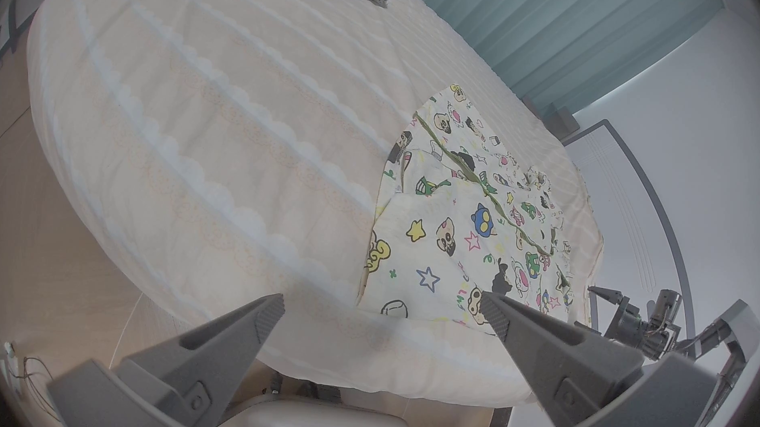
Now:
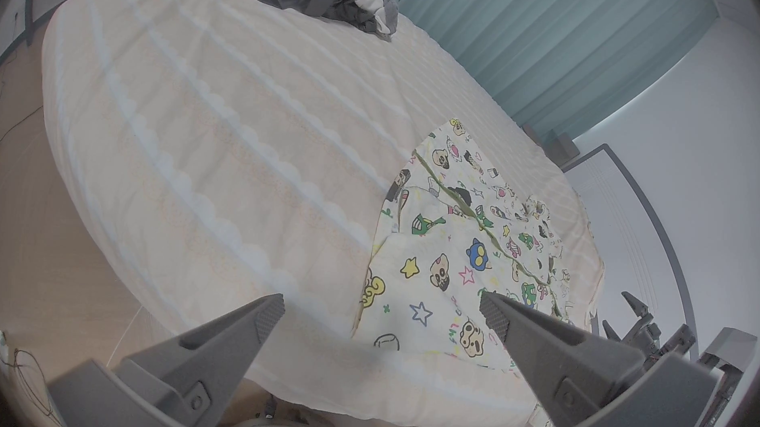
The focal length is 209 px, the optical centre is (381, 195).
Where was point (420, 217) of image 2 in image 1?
[423, 179]
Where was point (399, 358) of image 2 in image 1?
[407, 326]
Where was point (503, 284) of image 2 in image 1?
[508, 252]
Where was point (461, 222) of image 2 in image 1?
[465, 186]
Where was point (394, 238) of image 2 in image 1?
[398, 198]
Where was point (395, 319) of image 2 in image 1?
[402, 284]
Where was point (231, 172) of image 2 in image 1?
[221, 133]
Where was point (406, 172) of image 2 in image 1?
[408, 134]
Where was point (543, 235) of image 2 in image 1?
[545, 205]
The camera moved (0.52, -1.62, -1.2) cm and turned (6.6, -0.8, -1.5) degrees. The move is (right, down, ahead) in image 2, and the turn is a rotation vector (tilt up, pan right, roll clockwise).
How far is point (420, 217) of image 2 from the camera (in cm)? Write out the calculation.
Same point in image 1: (423, 179)
Lens distortion: small
With the camera's turn undone = (423, 179) rotated by (-6.6, 0.8, 1.5) degrees = (426, 204)
Shift in y = 204 − 217 = -13 px
Pixels from centre = 204 − 195 = 9 px
Depth = (focal length × move down − pixels from centre × move ahead) ÷ shift = (209 × (-1.62) − 9 × (-1.2)) ÷ (-13) = (-338.58 − (-10.8)) ÷ (-13) = -327.78 ÷ (-13) = 25.2 cm
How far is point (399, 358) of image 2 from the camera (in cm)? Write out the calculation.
Same point in image 1: (407, 326)
Lens distortion: too large to triangulate
Depth by eye ≈ 16.0 cm
